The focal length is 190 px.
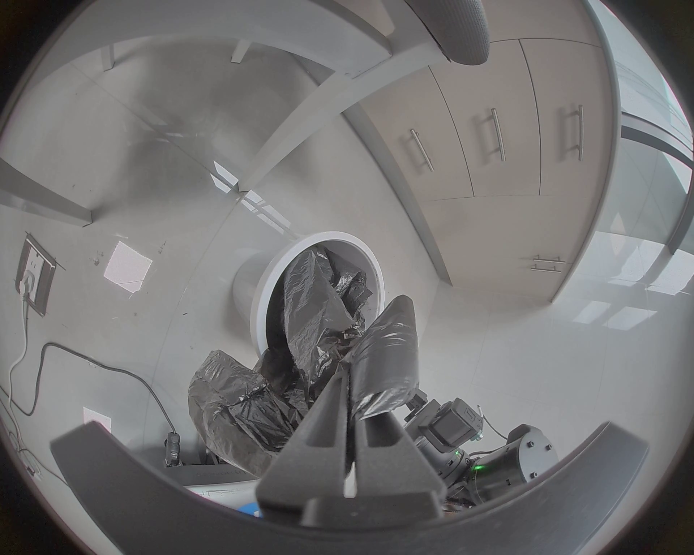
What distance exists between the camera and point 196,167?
279 mm

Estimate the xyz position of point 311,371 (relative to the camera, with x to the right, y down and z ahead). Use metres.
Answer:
(-0.024, 0.062, 0.115)

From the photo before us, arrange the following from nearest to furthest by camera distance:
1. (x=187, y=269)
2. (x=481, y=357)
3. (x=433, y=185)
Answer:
1. (x=187, y=269)
2. (x=433, y=185)
3. (x=481, y=357)

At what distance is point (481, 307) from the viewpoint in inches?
40.71

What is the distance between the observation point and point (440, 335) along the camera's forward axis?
1.122 meters

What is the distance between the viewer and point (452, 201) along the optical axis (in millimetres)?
612

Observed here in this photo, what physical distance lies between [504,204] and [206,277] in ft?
2.881

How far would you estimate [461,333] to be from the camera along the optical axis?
104.4 centimetres

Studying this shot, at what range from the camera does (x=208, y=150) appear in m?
0.288

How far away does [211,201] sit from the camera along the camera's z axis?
315 millimetres

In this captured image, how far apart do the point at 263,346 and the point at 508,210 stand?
0.790 metres

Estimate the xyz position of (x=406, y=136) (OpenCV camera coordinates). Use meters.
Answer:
(0.179, -0.428, 0.465)

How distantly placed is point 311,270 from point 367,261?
0.135 m

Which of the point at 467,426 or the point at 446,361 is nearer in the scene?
the point at 467,426

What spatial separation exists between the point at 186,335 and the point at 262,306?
28.6cm

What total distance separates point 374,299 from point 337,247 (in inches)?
4.84

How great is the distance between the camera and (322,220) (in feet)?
1.723

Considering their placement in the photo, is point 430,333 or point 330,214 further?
point 430,333

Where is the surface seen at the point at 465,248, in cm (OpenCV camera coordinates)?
(57.2, -14.3, 81.1)

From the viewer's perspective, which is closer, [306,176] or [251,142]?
[251,142]

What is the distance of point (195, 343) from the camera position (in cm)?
31.6

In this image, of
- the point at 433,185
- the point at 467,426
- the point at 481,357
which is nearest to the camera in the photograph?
the point at 467,426

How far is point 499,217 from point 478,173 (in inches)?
8.28
